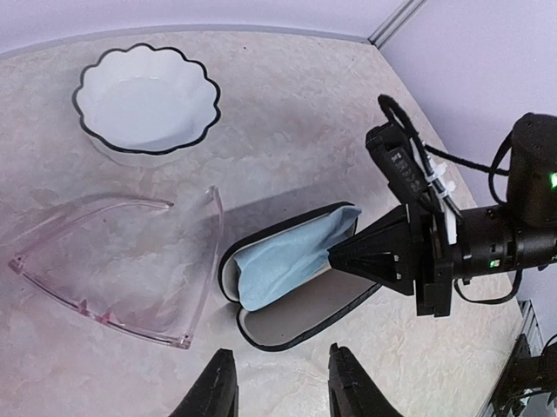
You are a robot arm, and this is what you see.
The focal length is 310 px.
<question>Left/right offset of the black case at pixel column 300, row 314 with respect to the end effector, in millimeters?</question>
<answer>right 17 millimetres</answer>
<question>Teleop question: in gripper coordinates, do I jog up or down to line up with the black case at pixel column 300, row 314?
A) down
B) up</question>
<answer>A</answer>
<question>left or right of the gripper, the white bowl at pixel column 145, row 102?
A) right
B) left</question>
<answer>B</answer>
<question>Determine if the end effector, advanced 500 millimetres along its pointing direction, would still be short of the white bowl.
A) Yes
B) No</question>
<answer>B</answer>
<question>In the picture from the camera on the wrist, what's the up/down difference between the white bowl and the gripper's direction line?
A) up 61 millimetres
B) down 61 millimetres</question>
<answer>A</answer>
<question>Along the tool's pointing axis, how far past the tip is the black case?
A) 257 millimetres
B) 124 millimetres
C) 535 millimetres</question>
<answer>B</answer>
